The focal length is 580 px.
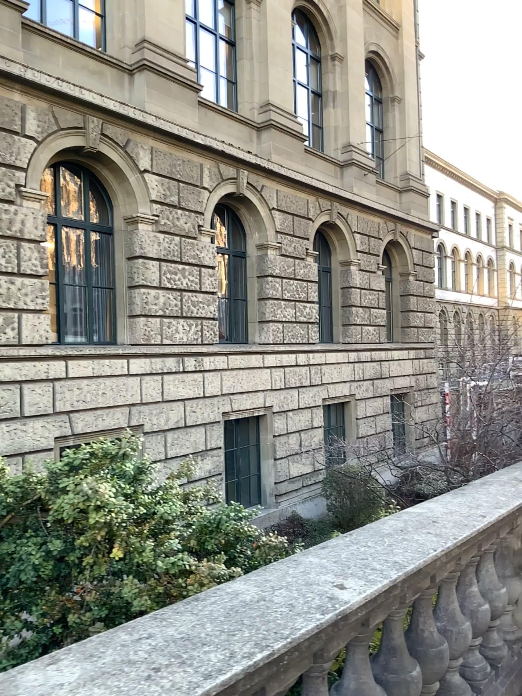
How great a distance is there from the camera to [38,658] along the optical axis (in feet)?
3.94

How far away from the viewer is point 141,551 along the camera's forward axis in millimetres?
2293

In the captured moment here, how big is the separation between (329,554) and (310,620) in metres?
0.47

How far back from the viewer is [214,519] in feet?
8.27

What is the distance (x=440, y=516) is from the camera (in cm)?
227

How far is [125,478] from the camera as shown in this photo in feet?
8.38

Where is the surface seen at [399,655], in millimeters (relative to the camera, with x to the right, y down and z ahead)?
(500, 1127, 2062)

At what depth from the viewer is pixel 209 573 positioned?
2.14 meters

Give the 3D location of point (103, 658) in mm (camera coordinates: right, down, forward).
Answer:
(-311, 631, 1145)

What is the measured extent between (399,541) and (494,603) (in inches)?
53.5

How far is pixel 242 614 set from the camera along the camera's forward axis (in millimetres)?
1363

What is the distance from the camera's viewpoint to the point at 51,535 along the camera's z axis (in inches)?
94.6

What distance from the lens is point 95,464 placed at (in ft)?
7.94

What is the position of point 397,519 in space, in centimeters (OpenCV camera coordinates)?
(53, 70, 224)
